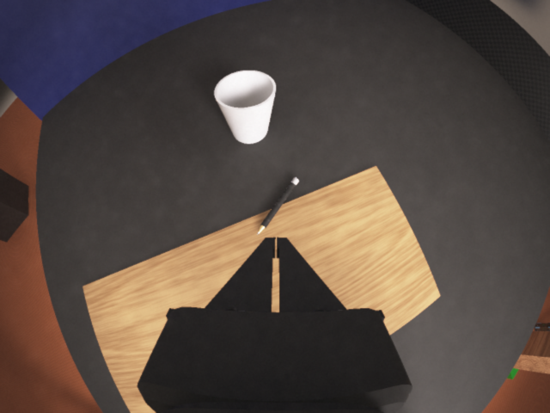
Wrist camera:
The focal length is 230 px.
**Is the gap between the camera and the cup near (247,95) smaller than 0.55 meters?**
yes

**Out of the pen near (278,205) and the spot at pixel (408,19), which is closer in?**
Looks like the pen near (278,205).

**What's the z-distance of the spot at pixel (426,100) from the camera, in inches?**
I'd say 14.6 inches.

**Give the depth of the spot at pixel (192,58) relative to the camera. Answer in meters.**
I'd say 0.397 meters.

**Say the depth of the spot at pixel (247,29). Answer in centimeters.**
43.9 centimeters.

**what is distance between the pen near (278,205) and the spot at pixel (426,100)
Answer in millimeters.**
Close to 407 millimeters.

